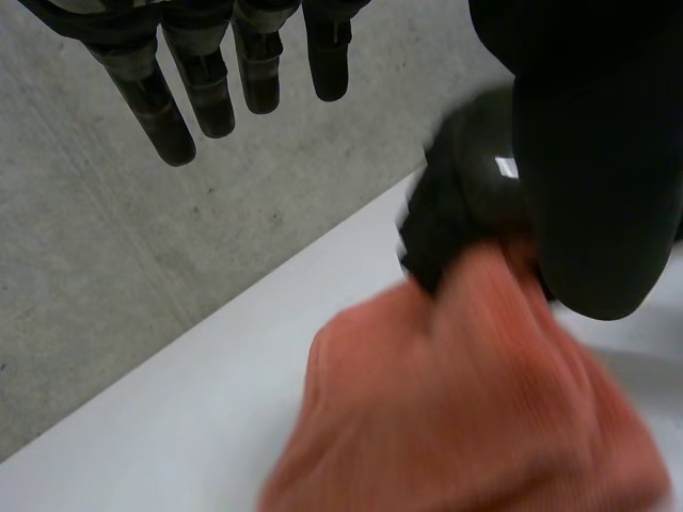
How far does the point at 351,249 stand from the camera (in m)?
0.648

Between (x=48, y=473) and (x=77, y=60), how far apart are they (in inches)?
19.65

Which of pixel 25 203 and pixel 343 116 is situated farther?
pixel 343 116

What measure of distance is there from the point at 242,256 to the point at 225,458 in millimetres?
396

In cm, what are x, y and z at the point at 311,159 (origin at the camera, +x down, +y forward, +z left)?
(-18.2, 76.1, 5.7)

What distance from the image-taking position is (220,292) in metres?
0.673

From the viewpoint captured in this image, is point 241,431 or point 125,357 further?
point 125,357

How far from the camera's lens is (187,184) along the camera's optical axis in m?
0.633

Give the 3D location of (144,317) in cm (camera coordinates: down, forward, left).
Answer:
(8.4, 60.7, 28.8)

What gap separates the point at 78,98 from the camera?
543 millimetres

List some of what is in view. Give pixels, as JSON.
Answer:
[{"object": "towel", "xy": [470, 405]}]

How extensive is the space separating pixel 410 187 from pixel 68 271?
582 mm

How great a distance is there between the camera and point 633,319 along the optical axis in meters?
0.290

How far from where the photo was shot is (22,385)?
0.526 metres

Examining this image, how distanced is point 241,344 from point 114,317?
0.209 meters

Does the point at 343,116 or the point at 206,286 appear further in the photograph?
the point at 343,116

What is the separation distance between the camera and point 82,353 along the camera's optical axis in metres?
0.563

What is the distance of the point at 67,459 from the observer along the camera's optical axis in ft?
1.490
